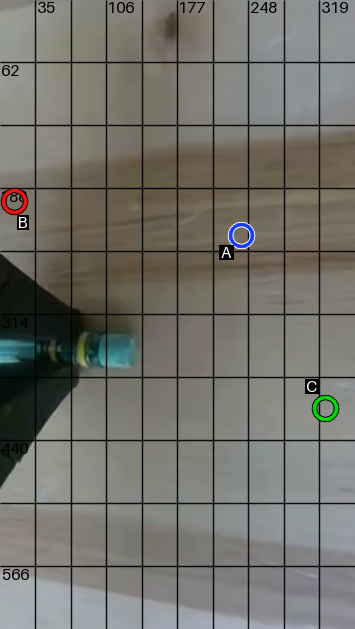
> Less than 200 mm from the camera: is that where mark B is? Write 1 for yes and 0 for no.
1
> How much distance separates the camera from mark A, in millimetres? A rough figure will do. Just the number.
92
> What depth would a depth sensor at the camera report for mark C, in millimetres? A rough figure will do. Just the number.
93
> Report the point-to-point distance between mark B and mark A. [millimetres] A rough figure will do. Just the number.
48
